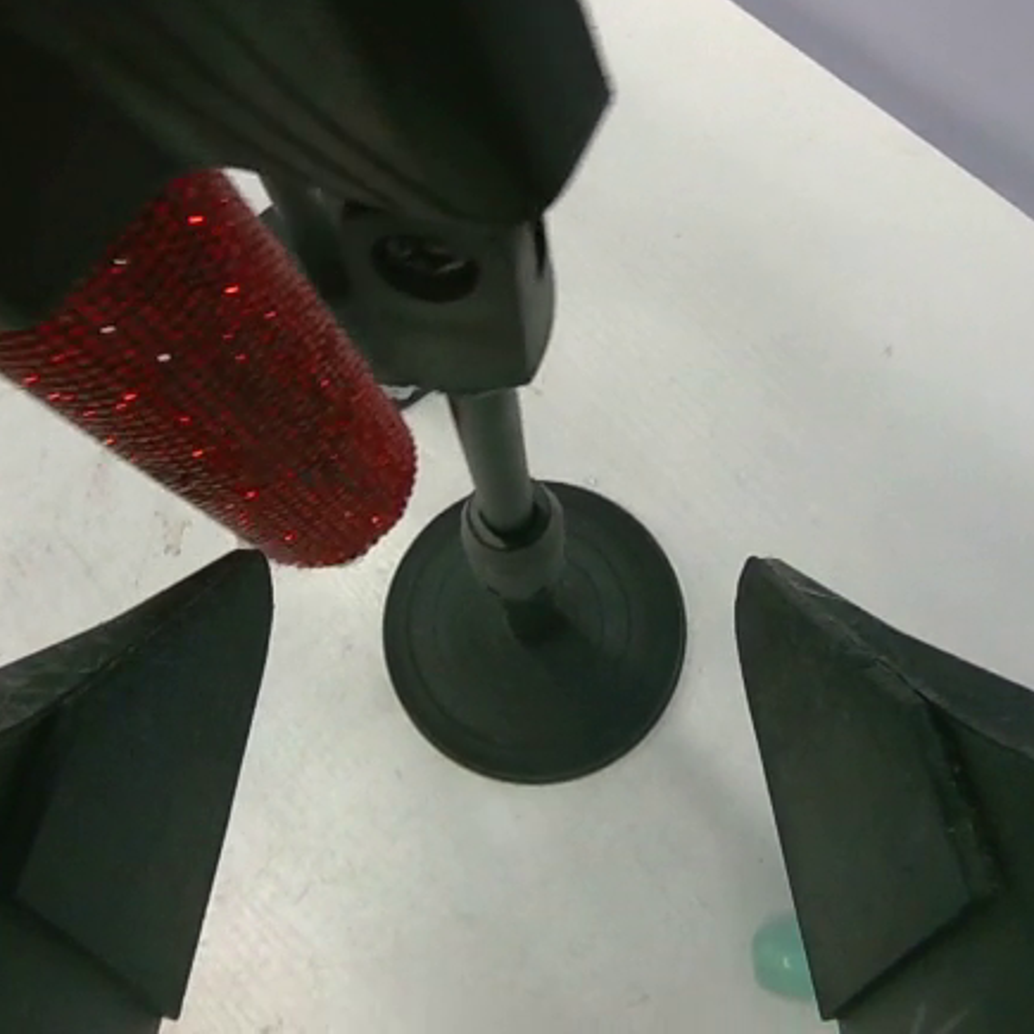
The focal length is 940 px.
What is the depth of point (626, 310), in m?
0.388
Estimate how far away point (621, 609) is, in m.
0.328
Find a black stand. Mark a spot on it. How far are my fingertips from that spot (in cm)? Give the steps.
Where the fingertips would meet: at (502, 578), depth ≈ 14.9 cm
Black stand: at (533, 623), depth ≈ 31.6 cm
Forward = object depth − fingertip depth = 31.6 − 14.9 = 16.7 cm
Right of the fingertips ≈ 0.7 cm
Down from the fingertips ≈ 3.6 cm
Distance = √(forward² + right² + down²) = √(16.7² + 0.7² + 3.6²) = 17.1 cm
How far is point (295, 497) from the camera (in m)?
0.147
